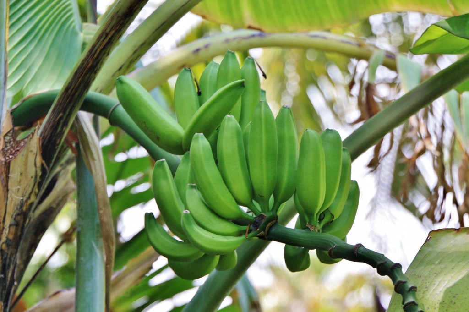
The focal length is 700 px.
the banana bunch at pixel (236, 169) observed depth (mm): 893
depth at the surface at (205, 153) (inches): 35
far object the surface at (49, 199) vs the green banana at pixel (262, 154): surface at (49, 199)
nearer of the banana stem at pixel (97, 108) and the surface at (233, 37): banana stem at pixel (97, 108)
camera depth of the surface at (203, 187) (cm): 87
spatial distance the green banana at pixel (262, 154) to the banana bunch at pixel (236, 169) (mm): 39
